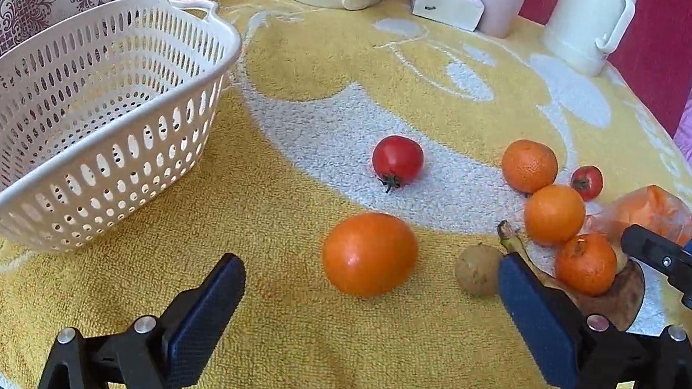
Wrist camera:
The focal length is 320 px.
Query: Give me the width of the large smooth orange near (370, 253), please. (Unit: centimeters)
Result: 4.2
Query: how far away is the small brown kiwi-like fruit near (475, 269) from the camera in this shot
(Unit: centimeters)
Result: 13.9
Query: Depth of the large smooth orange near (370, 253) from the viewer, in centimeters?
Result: 12.4
